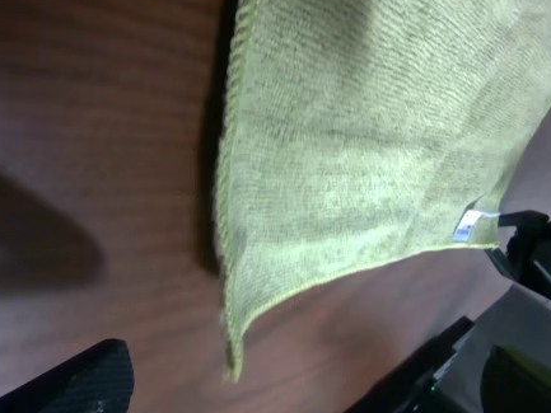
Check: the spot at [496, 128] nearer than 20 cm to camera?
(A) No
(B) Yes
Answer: A
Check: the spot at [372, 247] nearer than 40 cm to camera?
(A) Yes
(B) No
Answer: A
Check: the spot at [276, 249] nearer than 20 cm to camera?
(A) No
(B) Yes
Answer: B
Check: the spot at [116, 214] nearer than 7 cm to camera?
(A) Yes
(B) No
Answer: B
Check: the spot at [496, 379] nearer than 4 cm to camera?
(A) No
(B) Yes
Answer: A
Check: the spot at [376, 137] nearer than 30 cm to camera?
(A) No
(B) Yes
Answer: B
